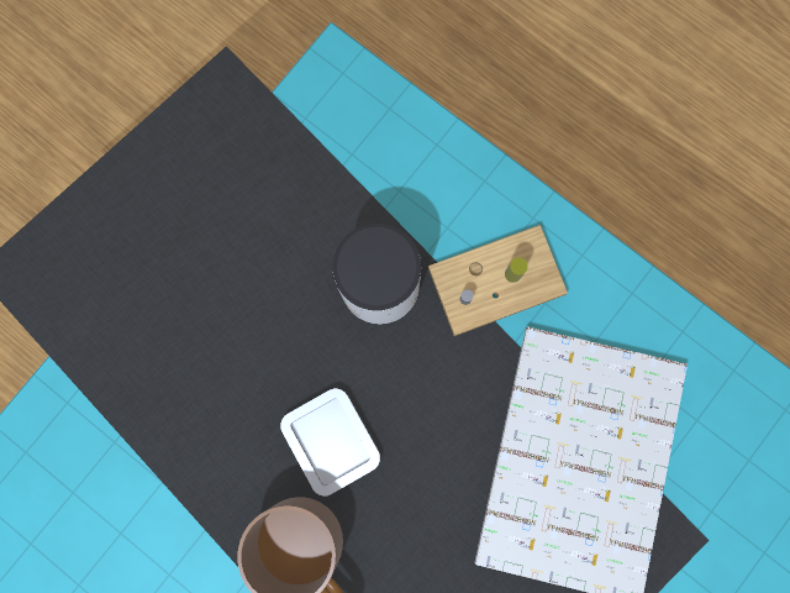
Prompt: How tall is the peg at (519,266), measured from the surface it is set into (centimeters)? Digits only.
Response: 4.5

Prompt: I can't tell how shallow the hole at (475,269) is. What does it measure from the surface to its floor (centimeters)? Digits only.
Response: 0.9

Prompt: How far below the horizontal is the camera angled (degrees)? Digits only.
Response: 82

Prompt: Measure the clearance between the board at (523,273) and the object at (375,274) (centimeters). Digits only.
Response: 1.2

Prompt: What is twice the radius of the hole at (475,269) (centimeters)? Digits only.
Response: 1.3

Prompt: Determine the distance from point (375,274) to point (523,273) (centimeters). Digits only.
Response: 14.2

